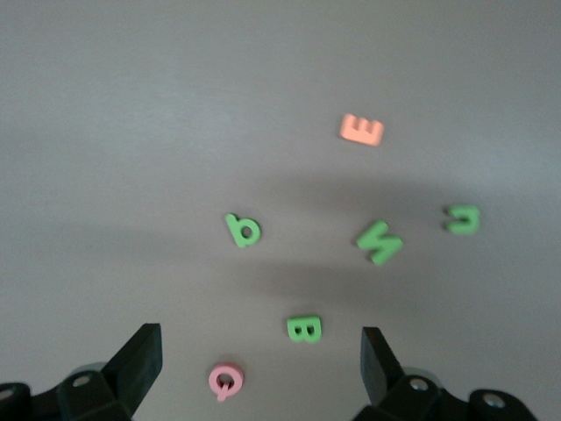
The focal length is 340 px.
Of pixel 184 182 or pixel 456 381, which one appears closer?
pixel 184 182

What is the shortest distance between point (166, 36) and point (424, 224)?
283 mm

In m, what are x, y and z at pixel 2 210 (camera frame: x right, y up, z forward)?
(-0.265, 0.004, 0.317)

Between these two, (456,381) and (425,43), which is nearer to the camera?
(425,43)

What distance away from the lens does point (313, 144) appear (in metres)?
0.303

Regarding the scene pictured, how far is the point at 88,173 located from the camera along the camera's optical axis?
0.311 m

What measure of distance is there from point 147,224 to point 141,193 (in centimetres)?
3.0

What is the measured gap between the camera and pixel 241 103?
0.299 metres

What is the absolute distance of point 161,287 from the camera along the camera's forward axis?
0.327m

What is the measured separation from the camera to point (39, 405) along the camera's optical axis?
0.104 meters

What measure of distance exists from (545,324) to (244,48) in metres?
0.381

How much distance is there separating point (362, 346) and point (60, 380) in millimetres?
346

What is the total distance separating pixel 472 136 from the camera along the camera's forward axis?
11.77 inches

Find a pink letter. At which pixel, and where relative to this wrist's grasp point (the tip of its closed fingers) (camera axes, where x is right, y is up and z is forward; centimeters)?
(225,381), offset (-4.8, -10.7, 17.7)

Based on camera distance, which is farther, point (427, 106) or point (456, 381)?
point (456, 381)

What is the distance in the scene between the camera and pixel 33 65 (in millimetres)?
296

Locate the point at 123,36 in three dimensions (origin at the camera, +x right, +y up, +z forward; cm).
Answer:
(-13.8, 15.4, 29.1)

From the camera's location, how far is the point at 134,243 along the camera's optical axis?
1.052ft
